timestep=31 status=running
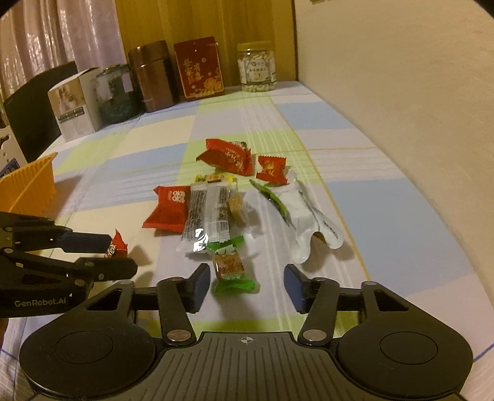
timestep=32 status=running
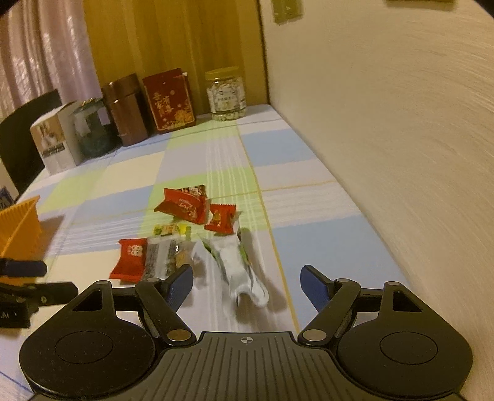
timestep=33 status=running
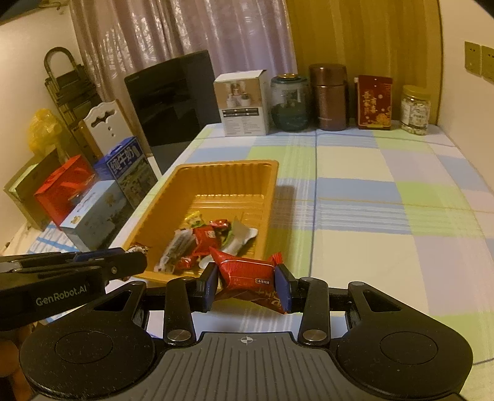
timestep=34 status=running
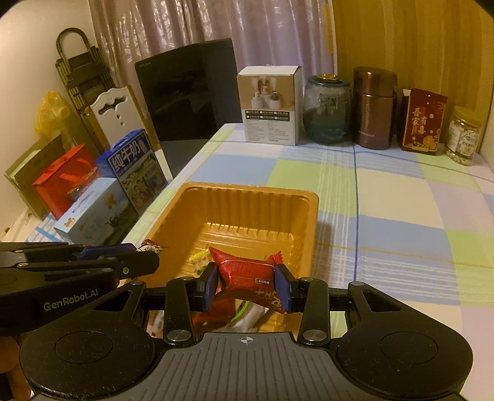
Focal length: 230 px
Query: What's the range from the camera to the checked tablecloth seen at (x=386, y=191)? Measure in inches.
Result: Roughly 15.1 inches.
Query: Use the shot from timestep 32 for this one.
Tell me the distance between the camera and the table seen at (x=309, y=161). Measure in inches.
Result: Roughly 14.9 inches.
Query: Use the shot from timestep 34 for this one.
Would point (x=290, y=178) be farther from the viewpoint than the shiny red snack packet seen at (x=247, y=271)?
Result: Yep.
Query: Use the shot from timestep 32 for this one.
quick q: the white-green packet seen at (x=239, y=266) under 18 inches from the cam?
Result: Yep.
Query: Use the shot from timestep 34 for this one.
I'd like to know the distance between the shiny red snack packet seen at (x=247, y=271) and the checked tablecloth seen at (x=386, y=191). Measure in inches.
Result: Roughly 14.7 inches.
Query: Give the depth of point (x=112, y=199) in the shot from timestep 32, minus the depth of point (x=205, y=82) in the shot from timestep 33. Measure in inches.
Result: -20.4 inches.
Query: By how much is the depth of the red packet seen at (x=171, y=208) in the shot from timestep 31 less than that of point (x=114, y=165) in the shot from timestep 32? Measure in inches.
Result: 10.8 inches.
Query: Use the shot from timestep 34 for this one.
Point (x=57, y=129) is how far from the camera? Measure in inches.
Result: Roughly 45.6 inches.
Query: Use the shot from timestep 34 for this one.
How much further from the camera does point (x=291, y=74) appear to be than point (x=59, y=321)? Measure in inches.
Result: Roughly 14.7 inches.
